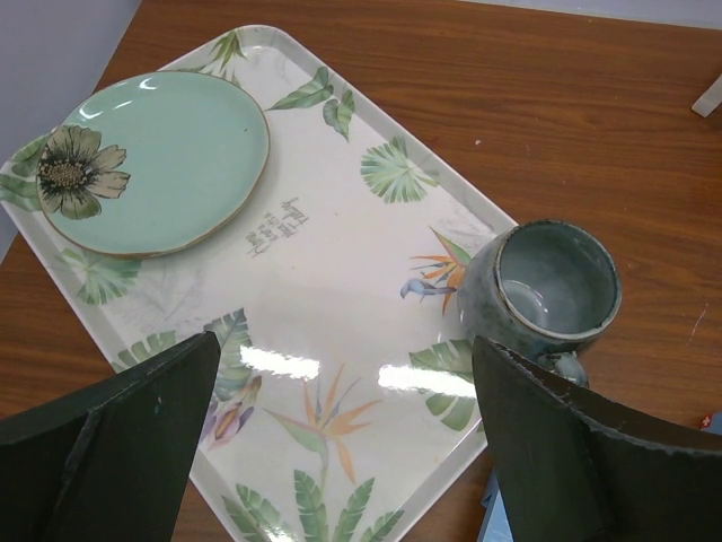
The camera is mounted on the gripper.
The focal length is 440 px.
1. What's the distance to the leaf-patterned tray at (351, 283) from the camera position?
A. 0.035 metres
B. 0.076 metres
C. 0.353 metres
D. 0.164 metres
C
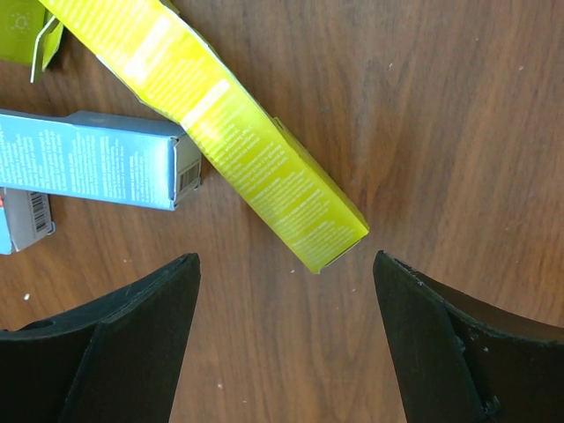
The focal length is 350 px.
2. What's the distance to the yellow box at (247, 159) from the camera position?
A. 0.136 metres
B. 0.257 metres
A
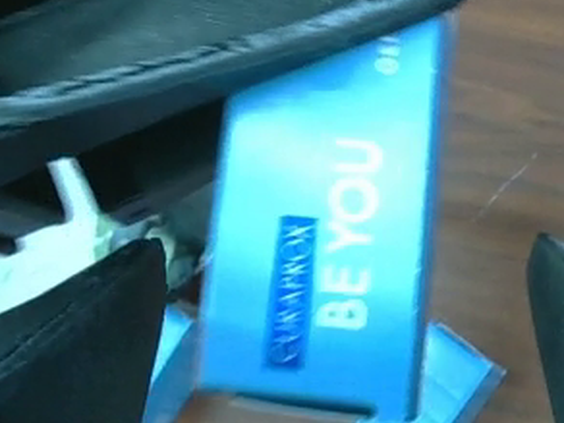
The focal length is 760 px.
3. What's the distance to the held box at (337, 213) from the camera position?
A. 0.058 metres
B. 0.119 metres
B
